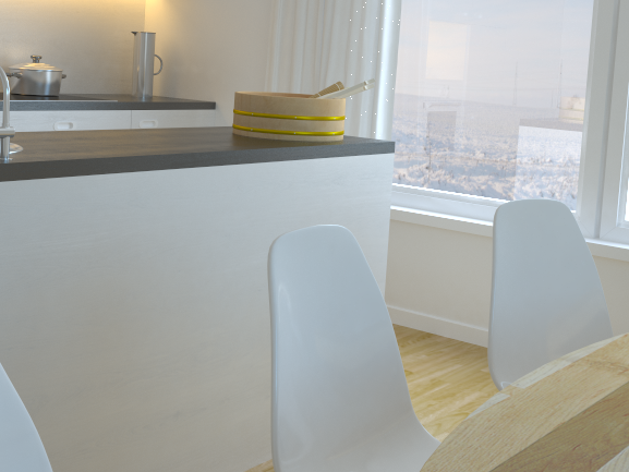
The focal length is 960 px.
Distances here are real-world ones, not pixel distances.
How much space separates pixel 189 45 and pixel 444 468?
14.1 ft

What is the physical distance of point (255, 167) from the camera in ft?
8.92

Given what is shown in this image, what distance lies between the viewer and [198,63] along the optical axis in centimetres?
519

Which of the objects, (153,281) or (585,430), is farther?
(153,281)

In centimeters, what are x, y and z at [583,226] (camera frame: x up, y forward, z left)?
(4, 405, -112)

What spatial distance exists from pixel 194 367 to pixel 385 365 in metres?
0.86

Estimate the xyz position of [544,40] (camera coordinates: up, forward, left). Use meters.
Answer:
(0.83, 4.09, -0.99)

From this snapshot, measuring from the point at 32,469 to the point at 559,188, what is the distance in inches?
130

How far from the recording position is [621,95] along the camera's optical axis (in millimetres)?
3883

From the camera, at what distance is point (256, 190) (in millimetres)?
2738

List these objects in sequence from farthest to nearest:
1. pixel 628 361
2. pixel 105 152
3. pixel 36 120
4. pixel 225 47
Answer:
pixel 225 47, pixel 36 120, pixel 105 152, pixel 628 361

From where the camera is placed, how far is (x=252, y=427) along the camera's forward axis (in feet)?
9.52

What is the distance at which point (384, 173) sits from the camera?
326 centimetres

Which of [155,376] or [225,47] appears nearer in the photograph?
[155,376]

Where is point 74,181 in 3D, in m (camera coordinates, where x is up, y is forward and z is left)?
(0.13, 2.21, 0.55)

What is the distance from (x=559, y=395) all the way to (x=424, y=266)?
2.97m

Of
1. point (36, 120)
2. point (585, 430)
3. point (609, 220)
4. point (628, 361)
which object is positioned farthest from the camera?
point (36, 120)

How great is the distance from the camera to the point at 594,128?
3.97 m

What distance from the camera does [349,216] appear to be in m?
3.13

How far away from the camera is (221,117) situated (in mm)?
5132

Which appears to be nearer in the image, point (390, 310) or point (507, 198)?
point (507, 198)

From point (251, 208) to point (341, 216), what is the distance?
0.45 meters

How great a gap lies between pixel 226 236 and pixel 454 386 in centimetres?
147
